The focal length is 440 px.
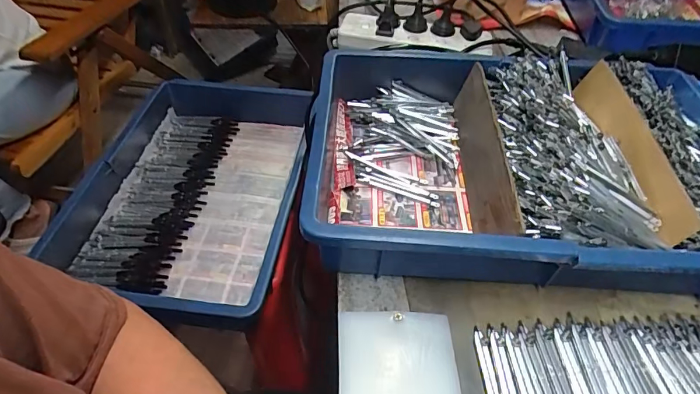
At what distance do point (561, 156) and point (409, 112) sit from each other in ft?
0.598

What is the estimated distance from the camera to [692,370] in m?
0.347

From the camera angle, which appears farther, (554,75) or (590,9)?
(590,9)

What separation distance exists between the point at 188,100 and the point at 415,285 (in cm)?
53.0

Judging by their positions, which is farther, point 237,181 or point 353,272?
point 237,181

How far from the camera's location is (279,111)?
74.9cm

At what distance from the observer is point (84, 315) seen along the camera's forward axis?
268mm

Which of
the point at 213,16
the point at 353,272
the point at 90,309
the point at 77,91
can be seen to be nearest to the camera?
the point at 90,309

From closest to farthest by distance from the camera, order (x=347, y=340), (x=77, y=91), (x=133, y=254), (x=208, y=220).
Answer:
(x=347, y=340) → (x=133, y=254) → (x=208, y=220) → (x=77, y=91)

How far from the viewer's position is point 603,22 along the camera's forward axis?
59.3 cm

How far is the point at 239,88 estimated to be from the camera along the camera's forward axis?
0.739m

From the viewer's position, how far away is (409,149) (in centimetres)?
50.6

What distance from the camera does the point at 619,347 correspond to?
36.0 centimetres

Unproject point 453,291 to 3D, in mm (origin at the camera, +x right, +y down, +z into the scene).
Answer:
(93, 85, 398)

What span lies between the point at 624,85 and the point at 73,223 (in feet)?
2.265

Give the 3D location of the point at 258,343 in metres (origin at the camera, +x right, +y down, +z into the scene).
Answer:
(-0.127, 0.203, 0.613)

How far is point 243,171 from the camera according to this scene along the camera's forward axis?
0.703m

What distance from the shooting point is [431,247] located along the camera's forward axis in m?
0.349

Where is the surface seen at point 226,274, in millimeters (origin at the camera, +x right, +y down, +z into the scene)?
(-164, 102, 585)

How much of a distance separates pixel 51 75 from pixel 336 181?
75.1cm

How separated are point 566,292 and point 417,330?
14.8 centimetres

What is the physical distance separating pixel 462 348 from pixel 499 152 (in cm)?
18.5

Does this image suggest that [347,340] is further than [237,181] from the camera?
No
